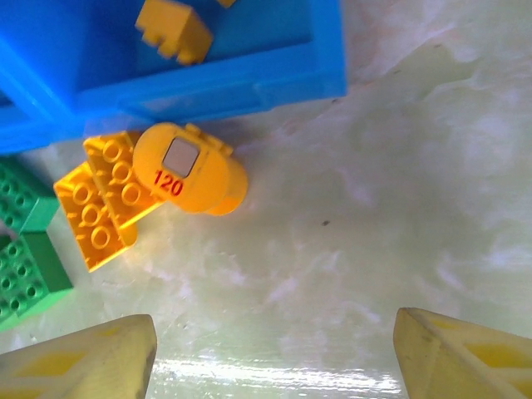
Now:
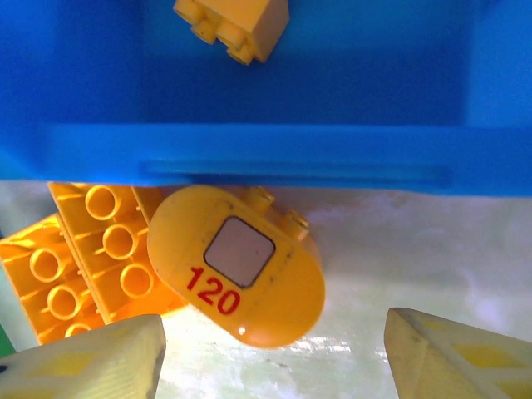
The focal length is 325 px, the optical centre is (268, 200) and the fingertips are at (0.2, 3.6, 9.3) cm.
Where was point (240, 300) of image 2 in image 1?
[183, 185]
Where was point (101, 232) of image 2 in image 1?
[111, 168]
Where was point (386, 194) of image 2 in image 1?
[281, 126]
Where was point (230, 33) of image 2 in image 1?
[171, 44]
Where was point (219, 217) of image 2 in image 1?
[169, 139]
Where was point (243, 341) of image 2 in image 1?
[186, 209]
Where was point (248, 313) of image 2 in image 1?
[187, 192]
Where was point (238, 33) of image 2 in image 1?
[174, 42]
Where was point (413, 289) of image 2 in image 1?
[308, 186]
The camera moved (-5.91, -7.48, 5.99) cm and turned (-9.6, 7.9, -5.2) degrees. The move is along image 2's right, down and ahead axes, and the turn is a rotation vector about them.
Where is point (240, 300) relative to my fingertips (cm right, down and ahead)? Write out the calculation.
Same point in image 1: (183, 185)
Lens distortion: small
Corrected for the turn = (183, 185) rotated by (9.6, -7.9, 5.2) degrees = (135, 117)
Shift in y = 117 - 300 = -183 px
Pixels from centre = 117 - 200 = -83 px
Depth = (focal length * move down - pixels from centre * move ahead) / shift = (325 * (-7.48) - (-83) * 5.99) / (-183) = (-2431 - (-497.17)) / (-183) = -1933.83 / (-183) = 10.6 cm
Right of the camera = (x - centre x) * depth / focal length = (240 - 268) * 10.6 / 325 = -0.9 cm
Down from the camera = (y - centre y) * depth / focal length = (300 - 200) * 10.6 / 325 = 3.3 cm
From the fingertips = (right, down, depth) - fingertips = (-0.9, 3.3, 10.6) - (0.2, 3.6, 9.3) = (-1.1, -0.3, 1.3) cm
Between the fingers? maybe
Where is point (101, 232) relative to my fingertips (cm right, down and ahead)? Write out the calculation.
Same point in image 1: (111, 168)
Lens distortion: small
Corrected for the turn = (111, 168) rotated by (9.6, -7.9, 5.2) degrees = (51, 88)
Shift in y = 88 - 232 = -144 px
Pixels from centre = 88 - 200 = -112 px
Depth = (focal length * move down - pixels from centre * move ahead) / shift = (325 * (-7.48) - (-112) * 5.99) / (-144) = (-2431 - (-670.88)) / (-144) = -1760.12 / (-144) = 12.2 cm
Right of the camera = (x - centre x) * depth / focal length = (101 - 268) * 12.2 / 325 = -6.3 cm
Down from the camera = (y - centre y) * depth / focal length = (232 - 200) * 12.2 / 325 = 1.2 cm
From the fingertips = (right, down, depth) - fingertips = (-6.3, 1.2, 12.2) - (0.2, 3.6, 9.3) = (-6.5, -2.4, 2.9) cm
Between the fingers? no
